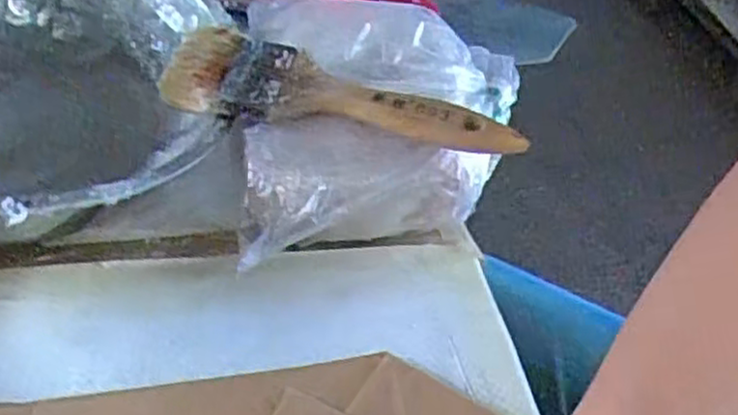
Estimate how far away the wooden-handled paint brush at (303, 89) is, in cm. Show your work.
Edges: (158, 86), (530, 143)
True size parallel to the image plane ≈ 18.3 cm
Apparent size = √((530 − 158)² + (143 − 86)²) = 376 px
Focal length ≈ 760 px
Distance from the camera = focal length × true size ÷ apparent size = 760 × 18.3 ÷ 376 = 37.0 cm
